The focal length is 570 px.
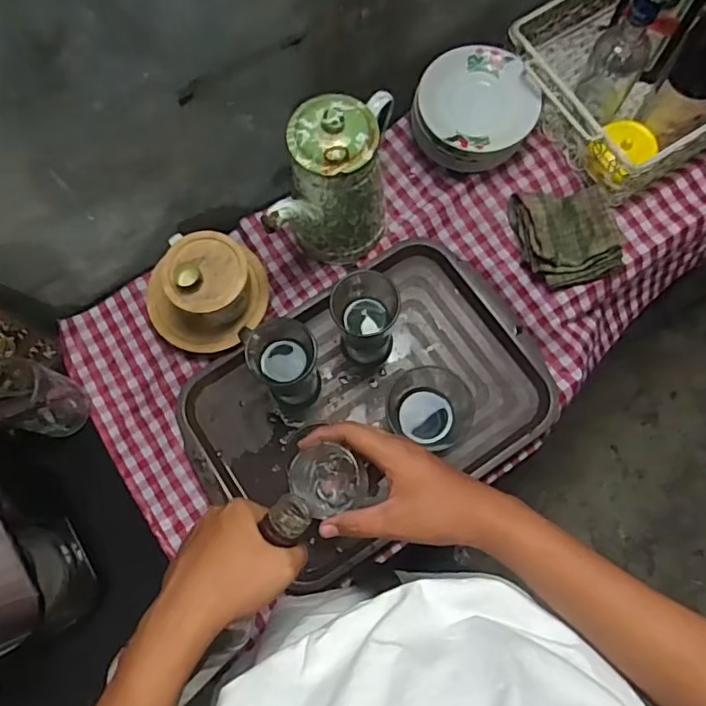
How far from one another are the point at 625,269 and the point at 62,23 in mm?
664

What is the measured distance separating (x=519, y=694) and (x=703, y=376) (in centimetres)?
144.8

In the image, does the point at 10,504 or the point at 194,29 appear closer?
the point at 194,29

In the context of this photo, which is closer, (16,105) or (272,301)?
(16,105)

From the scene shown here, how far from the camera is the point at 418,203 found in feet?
2.611

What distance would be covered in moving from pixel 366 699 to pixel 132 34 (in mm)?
538

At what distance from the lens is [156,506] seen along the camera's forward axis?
2.282 ft

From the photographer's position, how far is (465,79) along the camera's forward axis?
0.740 metres

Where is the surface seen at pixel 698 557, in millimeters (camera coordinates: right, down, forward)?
(823, 489, 1380)

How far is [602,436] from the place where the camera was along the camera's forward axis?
1.527m

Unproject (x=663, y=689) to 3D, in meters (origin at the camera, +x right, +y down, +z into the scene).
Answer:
(0.197, 0.214, 0.364)

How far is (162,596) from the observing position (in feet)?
1.206

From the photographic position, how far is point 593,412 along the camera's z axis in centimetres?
155.7

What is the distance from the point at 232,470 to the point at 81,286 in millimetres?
322

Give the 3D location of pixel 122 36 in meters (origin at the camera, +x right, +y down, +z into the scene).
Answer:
(-0.198, -0.271, 0.493)

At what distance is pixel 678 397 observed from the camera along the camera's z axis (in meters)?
1.500

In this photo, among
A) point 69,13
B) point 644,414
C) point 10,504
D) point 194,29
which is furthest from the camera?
point 644,414

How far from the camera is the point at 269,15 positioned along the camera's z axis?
0.563 m

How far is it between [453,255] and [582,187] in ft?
0.620

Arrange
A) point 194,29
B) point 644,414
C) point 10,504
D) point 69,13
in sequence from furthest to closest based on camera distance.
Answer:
point 644,414, point 10,504, point 194,29, point 69,13

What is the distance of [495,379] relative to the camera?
73.6 centimetres

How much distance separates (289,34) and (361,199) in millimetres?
182
